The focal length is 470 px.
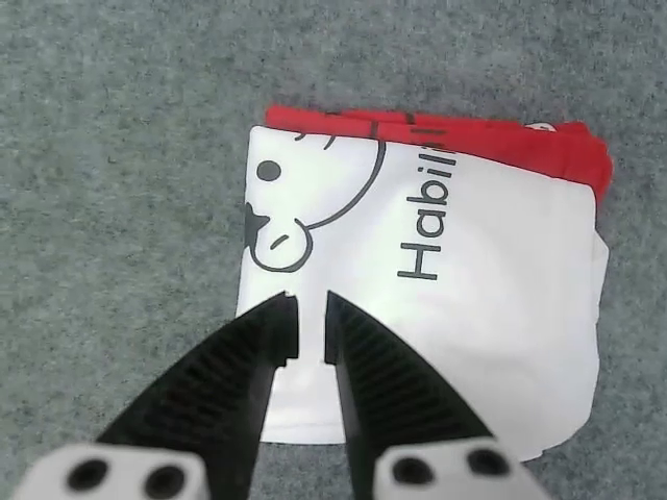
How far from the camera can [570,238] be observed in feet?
0.73

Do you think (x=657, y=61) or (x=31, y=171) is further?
(x=657, y=61)

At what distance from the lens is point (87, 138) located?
237 mm

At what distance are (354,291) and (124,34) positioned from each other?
17.0 cm

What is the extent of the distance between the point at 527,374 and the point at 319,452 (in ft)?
0.39

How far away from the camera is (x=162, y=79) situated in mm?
239

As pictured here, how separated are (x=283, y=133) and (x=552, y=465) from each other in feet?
0.80

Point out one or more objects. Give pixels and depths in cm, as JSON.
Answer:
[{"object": "red shirt", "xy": [521, 141], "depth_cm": 23.4}, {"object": "white shirt", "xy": [469, 313], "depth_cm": 21.7}]

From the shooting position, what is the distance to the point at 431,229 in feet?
0.73

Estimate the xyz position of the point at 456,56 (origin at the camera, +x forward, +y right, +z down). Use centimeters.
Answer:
(25.5, 6.9, -10.1)

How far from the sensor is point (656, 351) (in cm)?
28.1

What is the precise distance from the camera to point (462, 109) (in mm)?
257

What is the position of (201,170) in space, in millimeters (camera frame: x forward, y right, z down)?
(244, -65, -38)

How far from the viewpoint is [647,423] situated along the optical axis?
0.930 feet

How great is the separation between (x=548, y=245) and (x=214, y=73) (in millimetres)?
184

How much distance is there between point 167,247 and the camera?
0.24m

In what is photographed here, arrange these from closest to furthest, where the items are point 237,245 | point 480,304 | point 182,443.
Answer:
point 182,443, point 480,304, point 237,245
